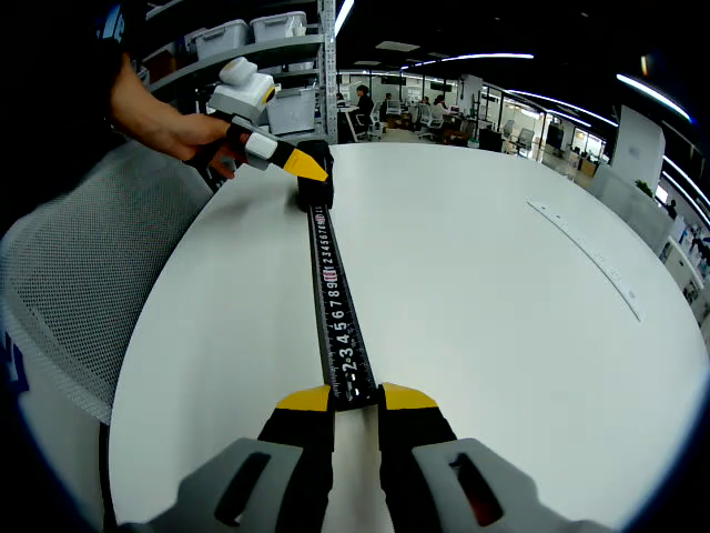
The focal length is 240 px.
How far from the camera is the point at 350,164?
1.459ft

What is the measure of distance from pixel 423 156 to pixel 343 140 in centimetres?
378.6

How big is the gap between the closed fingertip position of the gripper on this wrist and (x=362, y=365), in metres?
0.011

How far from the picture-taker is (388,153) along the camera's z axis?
0.520m

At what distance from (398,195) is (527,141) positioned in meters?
5.779

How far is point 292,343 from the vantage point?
0.494ft

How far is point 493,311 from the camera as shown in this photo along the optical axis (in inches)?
6.54

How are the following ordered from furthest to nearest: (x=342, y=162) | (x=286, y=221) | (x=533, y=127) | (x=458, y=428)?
1. (x=533, y=127)
2. (x=342, y=162)
3. (x=286, y=221)
4. (x=458, y=428)

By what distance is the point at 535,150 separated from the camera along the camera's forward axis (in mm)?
3715

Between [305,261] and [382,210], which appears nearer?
[305,261]

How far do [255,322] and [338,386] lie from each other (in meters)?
0.086

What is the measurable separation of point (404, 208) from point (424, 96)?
21.537 feet

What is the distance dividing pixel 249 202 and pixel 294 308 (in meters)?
0.241

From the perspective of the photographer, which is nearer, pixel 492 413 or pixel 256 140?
pixel 492 413

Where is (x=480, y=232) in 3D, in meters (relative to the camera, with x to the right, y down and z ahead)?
(0.146, -0.051, 0.252)

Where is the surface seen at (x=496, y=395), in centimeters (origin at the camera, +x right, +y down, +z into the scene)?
(8.7, 7.6, 11.6)

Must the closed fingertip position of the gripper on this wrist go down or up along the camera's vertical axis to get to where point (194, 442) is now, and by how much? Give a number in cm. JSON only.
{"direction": "down", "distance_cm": 4.2}

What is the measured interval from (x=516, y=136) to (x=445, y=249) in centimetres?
614.5

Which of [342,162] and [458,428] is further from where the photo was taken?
[342,162]

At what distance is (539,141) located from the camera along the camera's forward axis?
145.81 inches

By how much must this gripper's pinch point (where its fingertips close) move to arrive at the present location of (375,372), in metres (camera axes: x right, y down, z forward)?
(0.006, -0.002, 0.010)

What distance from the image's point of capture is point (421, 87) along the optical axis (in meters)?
4.582

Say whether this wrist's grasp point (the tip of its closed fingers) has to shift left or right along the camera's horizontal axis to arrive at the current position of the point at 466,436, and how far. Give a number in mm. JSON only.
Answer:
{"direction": "right", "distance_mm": 57}

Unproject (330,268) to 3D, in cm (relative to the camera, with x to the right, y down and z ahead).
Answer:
(-2.4, -0.6, 19.5)

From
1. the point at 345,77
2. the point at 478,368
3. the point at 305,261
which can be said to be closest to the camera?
the point at 478,368

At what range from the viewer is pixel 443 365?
136mm

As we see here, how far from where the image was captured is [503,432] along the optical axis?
97 mm
